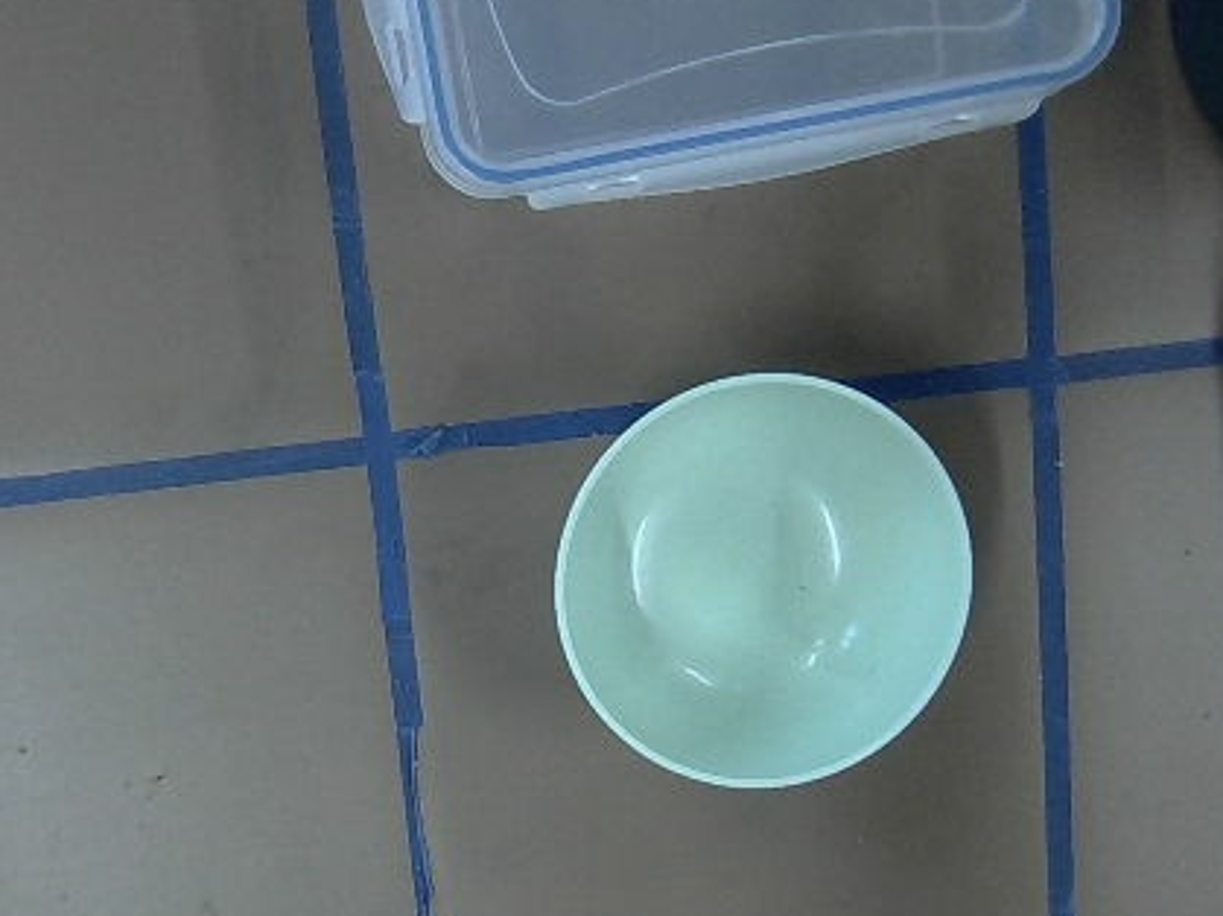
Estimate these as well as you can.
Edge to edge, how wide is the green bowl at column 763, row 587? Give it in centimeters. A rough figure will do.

13 centimeters

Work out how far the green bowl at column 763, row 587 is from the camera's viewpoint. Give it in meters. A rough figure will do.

0.49 meters

